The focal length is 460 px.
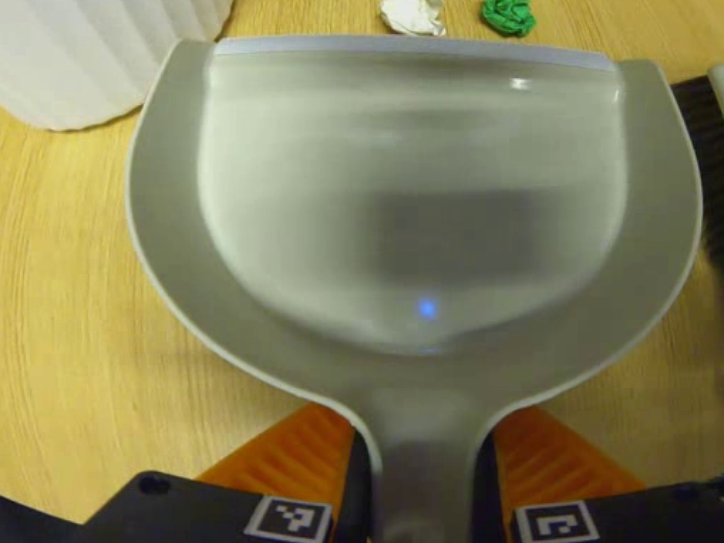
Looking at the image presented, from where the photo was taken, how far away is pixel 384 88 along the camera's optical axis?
0.531ft

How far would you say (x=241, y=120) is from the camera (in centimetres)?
16.7

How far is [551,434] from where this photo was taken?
0.11 meters

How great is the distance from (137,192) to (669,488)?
17.0 cm

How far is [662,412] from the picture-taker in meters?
0.21

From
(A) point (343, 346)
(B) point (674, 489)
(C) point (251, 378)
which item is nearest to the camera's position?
(B) point (674, 489)

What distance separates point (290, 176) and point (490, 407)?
114mm

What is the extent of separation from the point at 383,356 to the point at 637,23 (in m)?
0.36

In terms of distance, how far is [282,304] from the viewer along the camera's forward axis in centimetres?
16.0

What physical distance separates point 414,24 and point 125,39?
0.17 metres

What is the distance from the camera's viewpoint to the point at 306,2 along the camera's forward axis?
260 mm

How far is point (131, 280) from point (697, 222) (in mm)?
257

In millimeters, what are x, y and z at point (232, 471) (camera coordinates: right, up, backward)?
(-32, -56, -99)

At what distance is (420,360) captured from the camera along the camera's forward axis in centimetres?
15.0

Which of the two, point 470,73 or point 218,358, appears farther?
point 218,358

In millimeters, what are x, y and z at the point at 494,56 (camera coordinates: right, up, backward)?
(49, 92, -149)

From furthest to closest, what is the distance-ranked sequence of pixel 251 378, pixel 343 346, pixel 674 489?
pixel 251 378 > pixel 343 346 > pixel 674 489

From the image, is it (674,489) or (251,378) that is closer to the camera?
(674,489)

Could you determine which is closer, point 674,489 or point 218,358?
point 674,489

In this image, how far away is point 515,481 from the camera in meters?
0.09

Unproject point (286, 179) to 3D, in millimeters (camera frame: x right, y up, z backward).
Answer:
(-29, 38, -166)

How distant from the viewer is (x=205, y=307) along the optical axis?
0.14 m

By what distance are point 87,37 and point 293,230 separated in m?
0.15
